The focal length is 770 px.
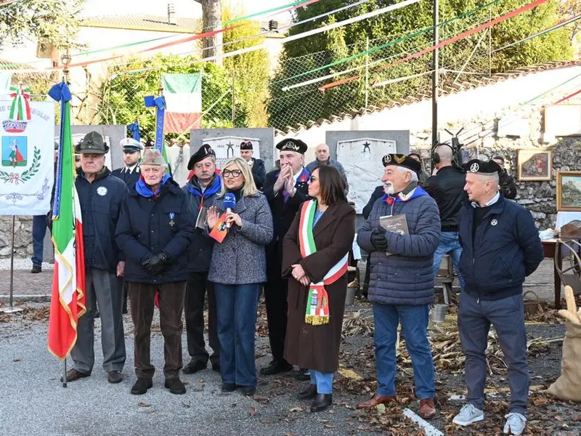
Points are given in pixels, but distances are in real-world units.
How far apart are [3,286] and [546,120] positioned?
1204 centimetres

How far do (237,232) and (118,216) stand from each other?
1225 mm

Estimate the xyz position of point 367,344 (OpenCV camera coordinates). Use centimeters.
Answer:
(78, 128, 783)

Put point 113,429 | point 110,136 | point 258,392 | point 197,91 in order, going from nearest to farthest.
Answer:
1. point 113,429
2. point 258,392
3. point 110,136
4. point 197,91

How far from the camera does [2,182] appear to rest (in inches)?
385

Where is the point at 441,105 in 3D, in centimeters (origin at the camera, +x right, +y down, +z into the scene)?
(342, -257, 1759)

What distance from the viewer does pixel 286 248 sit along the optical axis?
19.5ft

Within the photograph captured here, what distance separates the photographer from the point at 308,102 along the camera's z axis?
2363 cm

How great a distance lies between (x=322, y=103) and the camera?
2318cm

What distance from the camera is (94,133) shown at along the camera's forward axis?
6771 mm

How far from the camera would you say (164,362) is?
276 inches

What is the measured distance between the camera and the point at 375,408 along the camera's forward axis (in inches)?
224

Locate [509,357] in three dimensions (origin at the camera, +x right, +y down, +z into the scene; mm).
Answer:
(1479, 944, 5231)

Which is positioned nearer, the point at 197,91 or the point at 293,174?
the point at 293,174

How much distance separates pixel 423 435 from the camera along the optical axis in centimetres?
505

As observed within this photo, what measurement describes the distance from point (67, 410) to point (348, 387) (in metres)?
2.20

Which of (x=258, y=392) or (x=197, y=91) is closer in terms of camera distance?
(x=258, y=392)

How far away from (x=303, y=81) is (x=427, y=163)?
793 cm

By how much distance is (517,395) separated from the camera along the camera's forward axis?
17.0 ft

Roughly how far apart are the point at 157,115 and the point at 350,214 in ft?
15.3

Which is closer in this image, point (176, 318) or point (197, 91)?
point (176, 318)

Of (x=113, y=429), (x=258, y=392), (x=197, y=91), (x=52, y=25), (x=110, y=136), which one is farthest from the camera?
(x=52, y=25)

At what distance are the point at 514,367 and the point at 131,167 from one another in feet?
18.8
